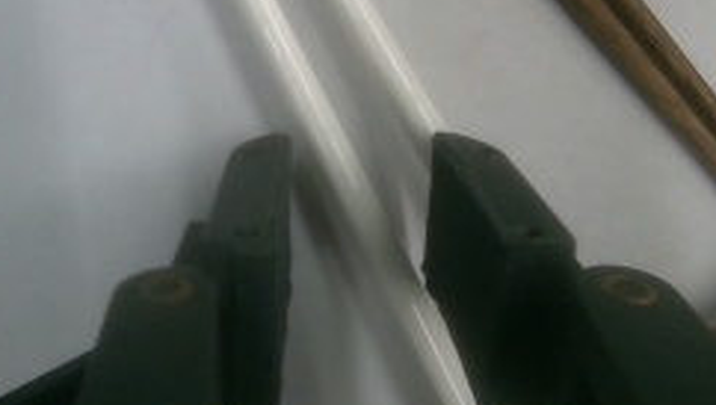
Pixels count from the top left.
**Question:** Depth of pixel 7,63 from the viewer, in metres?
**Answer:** Approximately 0.098 m

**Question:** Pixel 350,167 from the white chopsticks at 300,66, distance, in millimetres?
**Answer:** Approximately 23 mm

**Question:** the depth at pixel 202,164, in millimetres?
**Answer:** Approximately 109 mm

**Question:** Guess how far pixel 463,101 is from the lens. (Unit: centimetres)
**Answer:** Approximately 12.4 cm

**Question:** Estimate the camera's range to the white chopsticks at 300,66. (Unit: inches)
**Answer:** Approximately 4.4 in

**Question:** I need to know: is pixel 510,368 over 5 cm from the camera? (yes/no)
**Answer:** Yes

